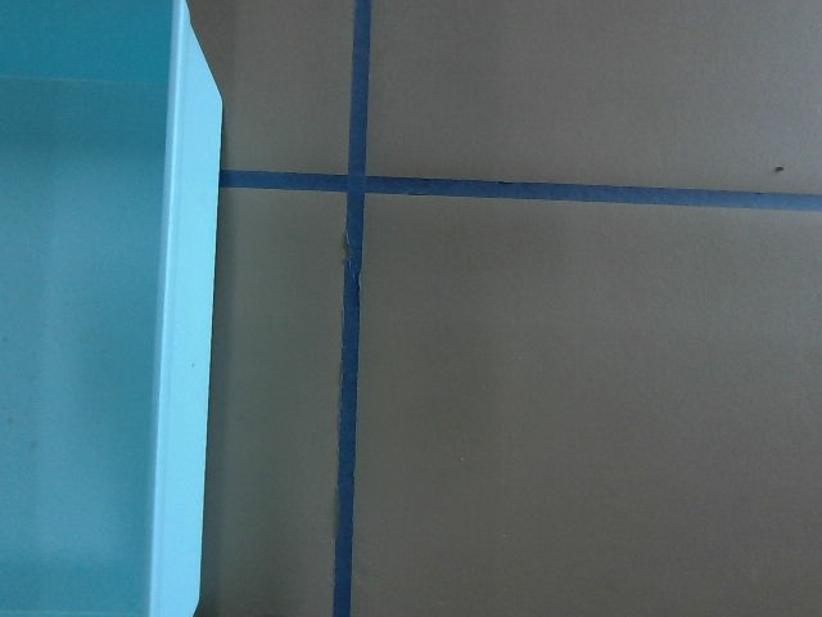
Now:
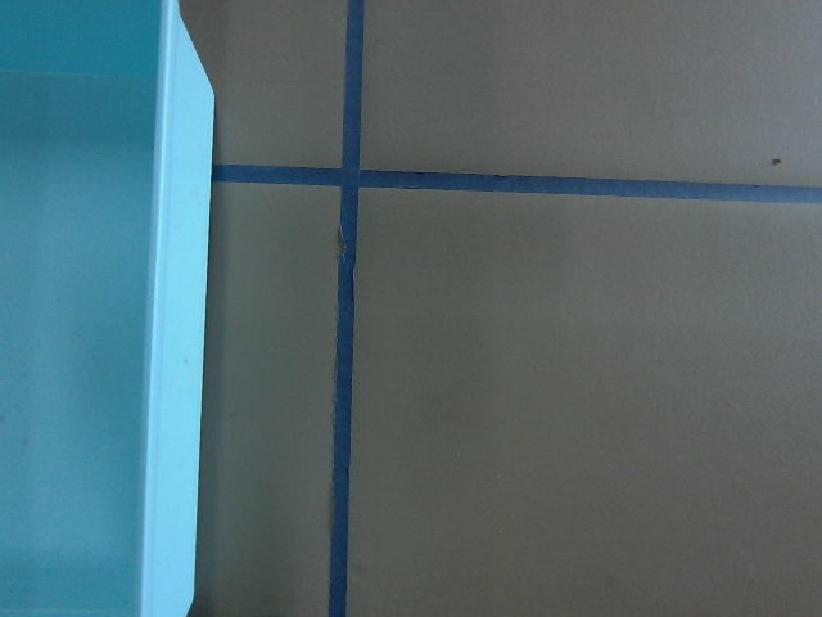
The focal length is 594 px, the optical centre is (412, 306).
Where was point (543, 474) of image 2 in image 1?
[547, 479]
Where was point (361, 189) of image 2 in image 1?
[367, 195]
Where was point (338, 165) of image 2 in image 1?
[344, 171]
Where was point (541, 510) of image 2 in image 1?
[544, 515]
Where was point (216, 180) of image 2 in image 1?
[224, 186]
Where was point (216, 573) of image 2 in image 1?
[221, 576]
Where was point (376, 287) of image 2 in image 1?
[382, 292]
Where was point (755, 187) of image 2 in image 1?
[758, 194]
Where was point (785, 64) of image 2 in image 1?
[788, 73]
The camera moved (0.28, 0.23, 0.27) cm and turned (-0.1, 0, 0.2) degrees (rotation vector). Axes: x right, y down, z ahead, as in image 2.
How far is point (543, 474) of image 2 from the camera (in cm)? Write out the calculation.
Match in image 1: (547, 479)
Lens distortion: small
Corrected for the turn = (547, 479) rotated by (0.1, 0, -0.2) degrees = (548, 477)
Disparity in x = 548 − 543 = 5 px, too small to triangulate
Estimated depth ≈ 35.3 cm
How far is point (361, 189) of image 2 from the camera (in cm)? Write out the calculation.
Match in image 1: (367, 195)
Lens distortion: small
Corrected for the turn = (367, 195) rotated by (0.1, 0, -0.2) degrees = (367, 194)
Disparity in x = 367 − 361 = 6 px, too small to triangulate
Estimated depth ≈ 35.1 cm
